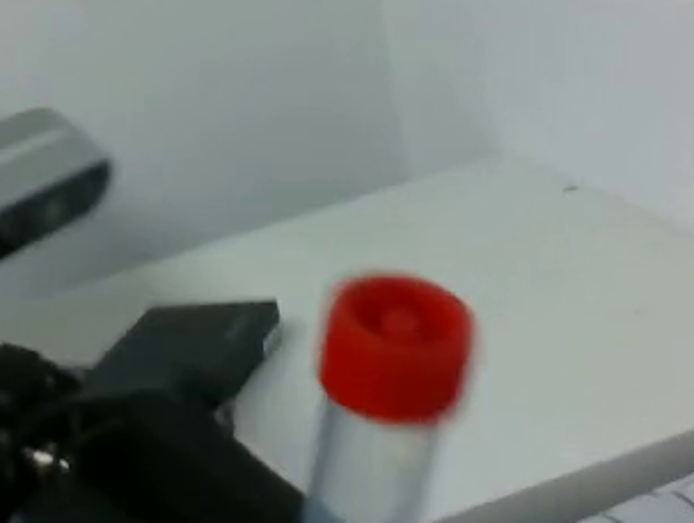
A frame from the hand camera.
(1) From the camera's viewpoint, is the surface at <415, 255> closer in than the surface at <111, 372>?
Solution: no
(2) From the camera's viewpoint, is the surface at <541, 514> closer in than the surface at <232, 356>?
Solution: yes
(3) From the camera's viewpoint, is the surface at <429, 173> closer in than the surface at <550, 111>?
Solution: no
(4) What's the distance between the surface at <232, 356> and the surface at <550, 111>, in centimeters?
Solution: 40.1 cm
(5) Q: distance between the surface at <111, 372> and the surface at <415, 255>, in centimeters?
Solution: 31.4 cm
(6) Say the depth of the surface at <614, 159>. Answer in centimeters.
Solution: 118.1 cm
